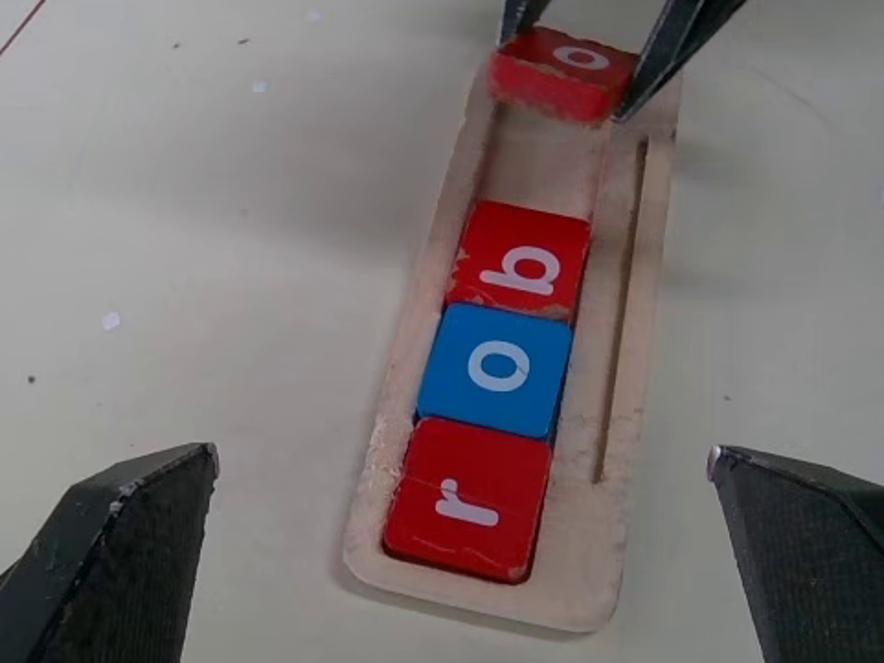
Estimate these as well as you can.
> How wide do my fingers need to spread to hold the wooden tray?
6.0 cm.
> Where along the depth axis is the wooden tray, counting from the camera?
17.2 cm.
